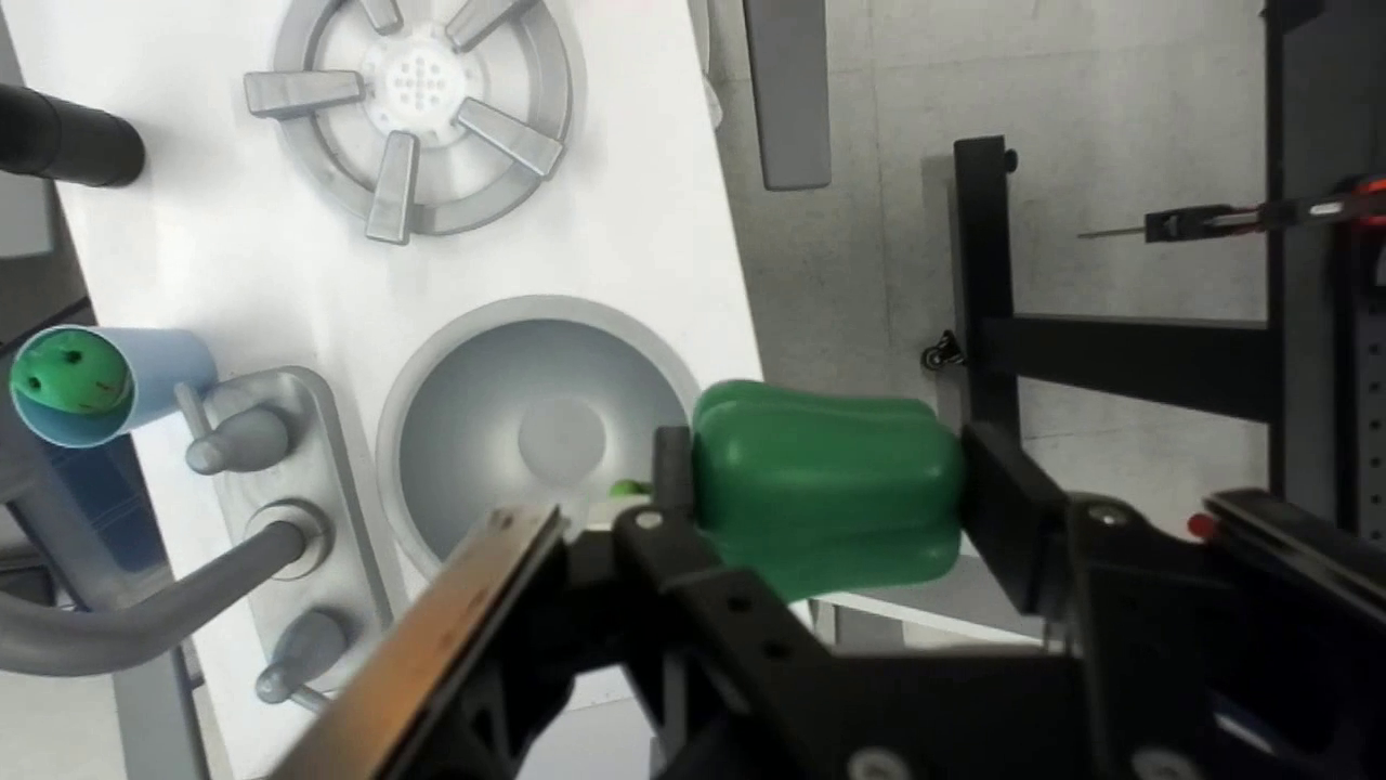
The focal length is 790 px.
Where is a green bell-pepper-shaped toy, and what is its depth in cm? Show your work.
Position in the image: (829, 489)
Edge pixels: (696, 487), (958, 498)
Size in the image = sqrt((958 - 696)^2 + (498 - 487)^2) = 262 px
Actual size ≈ 5.0 cm
Distance from the camera = focal length * actual size / size in the image = 790 * 5.0 / 262 = 15.1 cm
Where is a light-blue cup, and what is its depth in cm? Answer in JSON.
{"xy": [173, 374], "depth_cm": 33.6}
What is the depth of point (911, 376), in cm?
129.9
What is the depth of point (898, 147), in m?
1.248
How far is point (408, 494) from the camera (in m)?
0.383
